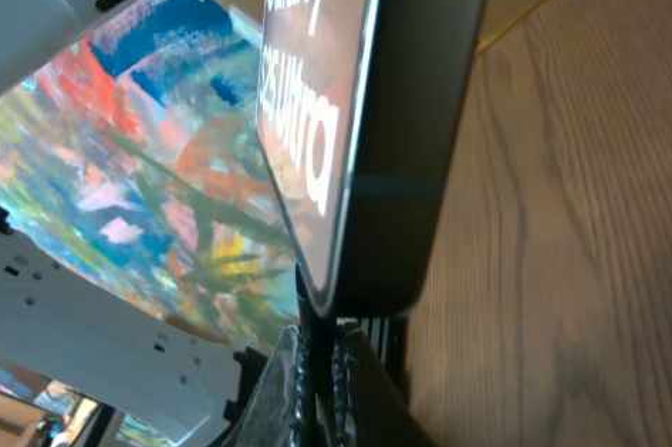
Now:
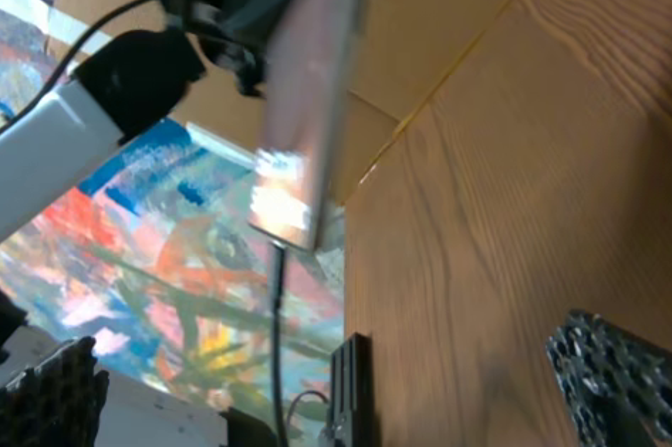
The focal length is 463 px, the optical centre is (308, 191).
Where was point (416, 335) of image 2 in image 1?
[471, 296]
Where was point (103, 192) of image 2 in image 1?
[128, 74]
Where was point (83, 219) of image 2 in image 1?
[105, 101]
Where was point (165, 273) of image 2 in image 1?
[186, 172]
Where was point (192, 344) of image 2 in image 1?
[206, 247]
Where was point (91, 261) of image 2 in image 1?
[111, 148]
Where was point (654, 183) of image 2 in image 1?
out of view
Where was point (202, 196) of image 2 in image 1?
[236, 95]
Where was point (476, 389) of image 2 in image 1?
[547, 380]
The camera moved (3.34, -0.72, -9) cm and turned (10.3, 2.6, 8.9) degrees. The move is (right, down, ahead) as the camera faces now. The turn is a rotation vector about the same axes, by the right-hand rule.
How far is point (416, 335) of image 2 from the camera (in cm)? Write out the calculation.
In image 1: (471, 296)
Lens distortion: small
With the camera's turn undone = (471, 296) rotated by (-10.3, -2.6, -8.9) degrees = (477, 359)
Disparity in x = 477 - 416 = 61 px
Pixels from centre = 477 - 308 = 169 px
Depth = (focal length * move right - pixels from centre * move ahead) / disparity = (463 * 3.34 - 169 * (-9)) / 61 = (1546.42 - (-1521)) / 61 = 3067.42 / 61 = 50.3 cm
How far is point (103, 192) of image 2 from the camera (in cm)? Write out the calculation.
In image 1: (128, 74)
Lens distortion: small
With the camera's turn undone = (128, 74) rotated by (-10.3, -2.6, -8.9) degrees = (98, 188)
Disparity in x = 98 - 103 = -5 px, too small to triangulate
Estimated depth: about 98.6 cm
